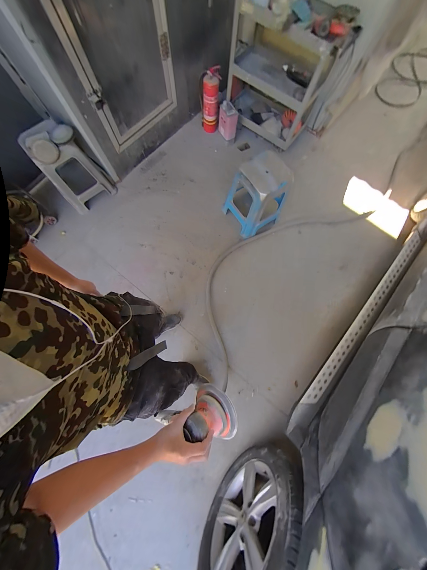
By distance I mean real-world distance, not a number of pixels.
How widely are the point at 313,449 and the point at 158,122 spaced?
2306mm

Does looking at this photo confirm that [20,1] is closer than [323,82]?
Yes

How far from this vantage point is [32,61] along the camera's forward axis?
916 millimetres

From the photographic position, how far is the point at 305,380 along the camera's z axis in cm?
131.6

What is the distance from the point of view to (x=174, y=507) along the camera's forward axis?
1.120 metres

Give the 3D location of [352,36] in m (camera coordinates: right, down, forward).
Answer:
(0.805, -1.441, 1.081)

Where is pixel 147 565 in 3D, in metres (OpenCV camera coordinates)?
(-0.379, 1.618, 1.076)

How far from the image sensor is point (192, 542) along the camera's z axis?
3.712 ft

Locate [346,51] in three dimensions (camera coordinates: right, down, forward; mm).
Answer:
(803, -1413, 1129)

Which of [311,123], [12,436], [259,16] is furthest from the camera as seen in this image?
[311,123]

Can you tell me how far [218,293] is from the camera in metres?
1.432

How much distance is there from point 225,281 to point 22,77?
1.727 metres

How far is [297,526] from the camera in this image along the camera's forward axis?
0.685 m

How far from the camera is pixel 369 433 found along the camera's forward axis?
2.142 feet

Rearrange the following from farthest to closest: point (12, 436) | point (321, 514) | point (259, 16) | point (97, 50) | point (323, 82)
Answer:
point (323, 82) → point (259, 16) → point (97, 50) → point (321, 514) → point (12, 436)

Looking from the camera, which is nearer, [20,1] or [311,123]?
[20,1]

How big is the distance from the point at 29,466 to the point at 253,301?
132.8 centimetres

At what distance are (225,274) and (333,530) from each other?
125.9cm

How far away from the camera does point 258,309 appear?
4.764 ft

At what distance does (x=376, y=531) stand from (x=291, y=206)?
1.716 meters

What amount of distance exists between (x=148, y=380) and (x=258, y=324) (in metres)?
0.978

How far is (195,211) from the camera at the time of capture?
63.04 inches

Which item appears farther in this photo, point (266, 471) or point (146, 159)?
point (146, 159)
